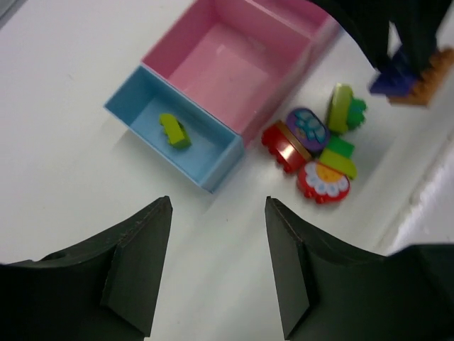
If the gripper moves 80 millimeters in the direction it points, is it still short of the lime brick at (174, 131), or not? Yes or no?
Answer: yes
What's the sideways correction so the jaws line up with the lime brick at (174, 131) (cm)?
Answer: left 6.4 centimeters
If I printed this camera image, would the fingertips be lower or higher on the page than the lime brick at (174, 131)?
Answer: lower
